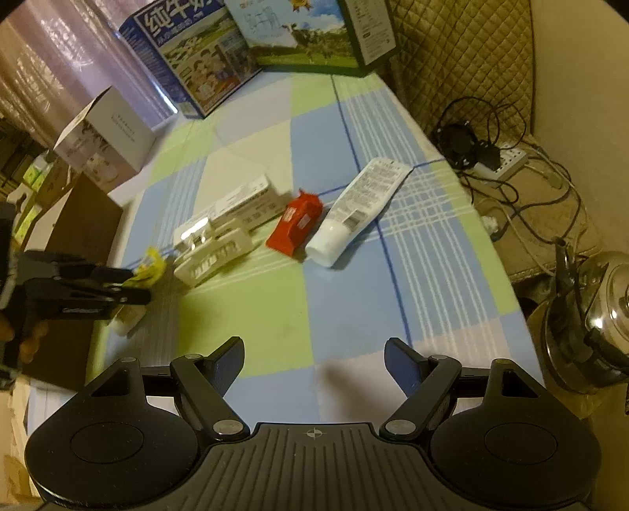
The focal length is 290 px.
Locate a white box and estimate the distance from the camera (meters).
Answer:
(105,137), 0.413 meters
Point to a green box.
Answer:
(310,35)
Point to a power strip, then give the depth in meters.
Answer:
(507,158), 0.568 meters
